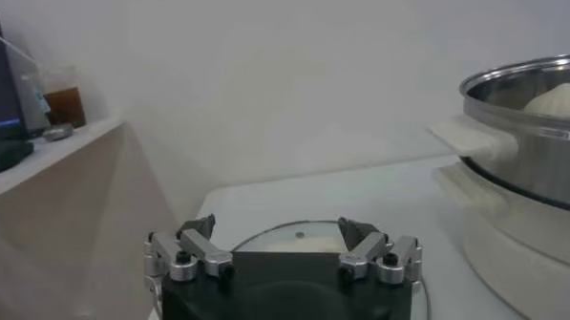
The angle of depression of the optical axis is 24°.
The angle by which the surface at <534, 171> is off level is 87°.
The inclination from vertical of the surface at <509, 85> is 12°.
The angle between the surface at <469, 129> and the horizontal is 16°.
